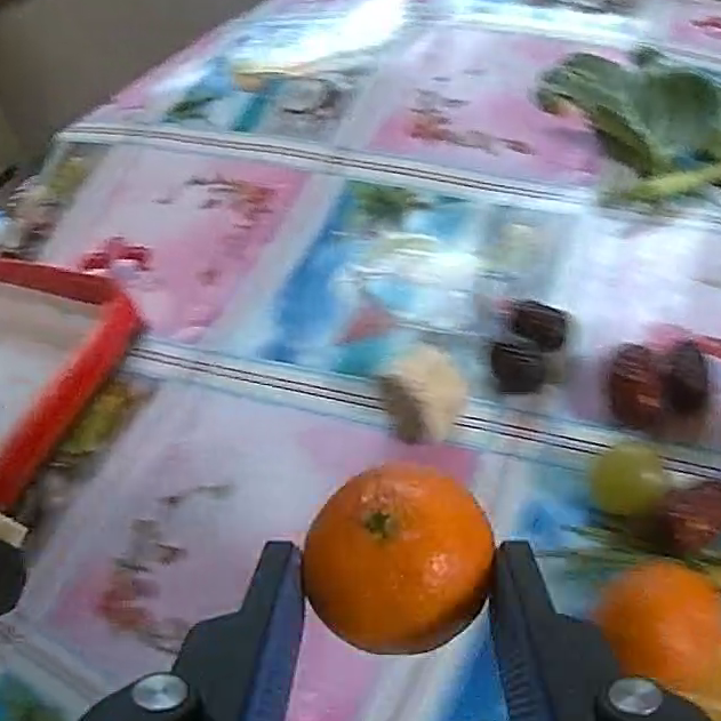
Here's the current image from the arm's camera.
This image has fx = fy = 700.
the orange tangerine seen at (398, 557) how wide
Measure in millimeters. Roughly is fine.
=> Best guess: 31 mm.
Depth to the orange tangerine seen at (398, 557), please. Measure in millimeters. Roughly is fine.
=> Roughly 109 mm from the viewpoint.
